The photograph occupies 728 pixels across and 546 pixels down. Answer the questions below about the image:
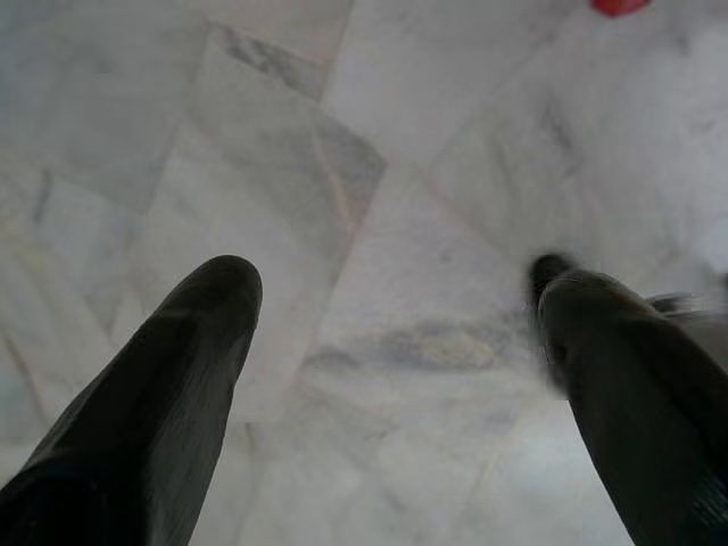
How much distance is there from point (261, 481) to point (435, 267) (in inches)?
18.20

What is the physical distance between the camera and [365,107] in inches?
25.47

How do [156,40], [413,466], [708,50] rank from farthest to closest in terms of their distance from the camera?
1. [156,40]
2. [413,466]
3. [708,50]

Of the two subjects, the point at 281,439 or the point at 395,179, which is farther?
the point at 281,439

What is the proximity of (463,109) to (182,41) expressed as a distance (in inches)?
19.19

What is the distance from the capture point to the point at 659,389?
0.207 feet

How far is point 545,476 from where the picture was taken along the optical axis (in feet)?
2.14

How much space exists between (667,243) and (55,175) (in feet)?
3.32

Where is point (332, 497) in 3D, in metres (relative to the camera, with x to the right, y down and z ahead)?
(-0.052, 0.362, 0.739)

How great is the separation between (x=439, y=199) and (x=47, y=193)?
0.73 metres

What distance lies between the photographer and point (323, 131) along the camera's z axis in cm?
66.5

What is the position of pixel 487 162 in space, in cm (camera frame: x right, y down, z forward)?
(16.5, -14.9, 61.9)

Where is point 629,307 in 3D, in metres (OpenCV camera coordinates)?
(0.045, 0.006, 0.078)

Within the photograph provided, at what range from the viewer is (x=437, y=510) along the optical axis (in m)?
0.70

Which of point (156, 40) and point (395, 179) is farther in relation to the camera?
point (156, 40)

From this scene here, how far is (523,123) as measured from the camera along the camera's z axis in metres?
0.60

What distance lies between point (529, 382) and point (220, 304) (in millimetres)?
633

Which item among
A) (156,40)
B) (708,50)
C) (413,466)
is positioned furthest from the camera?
(156,40)

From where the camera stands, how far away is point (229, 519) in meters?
0.79

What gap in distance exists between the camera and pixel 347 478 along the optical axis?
2.388ft

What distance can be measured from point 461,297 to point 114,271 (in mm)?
617

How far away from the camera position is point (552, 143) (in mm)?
600

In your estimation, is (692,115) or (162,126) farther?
(162,126)
